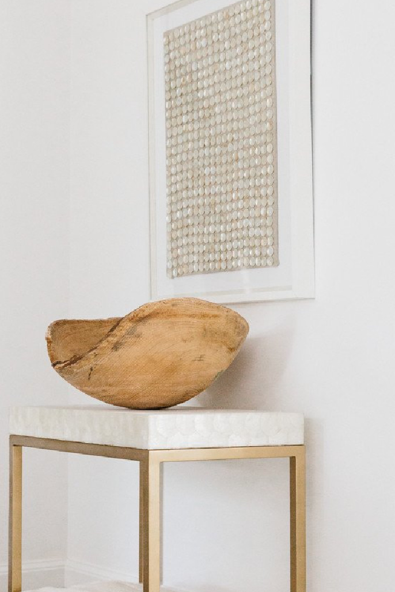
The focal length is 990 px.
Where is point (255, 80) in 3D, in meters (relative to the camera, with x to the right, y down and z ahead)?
(0.13, -0.48, 2.23)

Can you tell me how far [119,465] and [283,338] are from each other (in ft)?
2.61

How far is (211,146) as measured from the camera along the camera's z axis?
2.36m

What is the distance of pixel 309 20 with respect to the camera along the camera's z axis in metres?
2.12

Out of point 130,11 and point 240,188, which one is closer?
point 240,188

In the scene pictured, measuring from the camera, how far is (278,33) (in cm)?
217

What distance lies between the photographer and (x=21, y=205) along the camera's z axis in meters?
2.95

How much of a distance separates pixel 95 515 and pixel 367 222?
1325mm

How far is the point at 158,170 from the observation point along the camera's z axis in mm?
2552

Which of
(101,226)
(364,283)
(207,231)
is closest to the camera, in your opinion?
(364,283)

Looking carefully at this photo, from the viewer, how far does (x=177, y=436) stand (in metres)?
1.86

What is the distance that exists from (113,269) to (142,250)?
163 mm

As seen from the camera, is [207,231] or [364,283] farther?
[207,231]

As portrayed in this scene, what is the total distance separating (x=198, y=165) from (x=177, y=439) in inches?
31.6

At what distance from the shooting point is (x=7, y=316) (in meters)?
2.89

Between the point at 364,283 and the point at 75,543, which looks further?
the point at 75,543

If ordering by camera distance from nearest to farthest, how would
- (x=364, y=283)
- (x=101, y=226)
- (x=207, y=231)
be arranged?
(x=364, y=283), (x=207, y=231), (x=101, y=226)

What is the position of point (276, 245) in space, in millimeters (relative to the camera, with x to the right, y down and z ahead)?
(172, -108, 2151)

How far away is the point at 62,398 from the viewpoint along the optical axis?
2.97 m

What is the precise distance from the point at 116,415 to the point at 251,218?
1.89 ft

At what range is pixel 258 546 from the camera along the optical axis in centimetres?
220

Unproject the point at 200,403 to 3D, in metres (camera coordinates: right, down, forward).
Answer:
(0.01, 0.26, 2.41)

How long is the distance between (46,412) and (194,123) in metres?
0.79
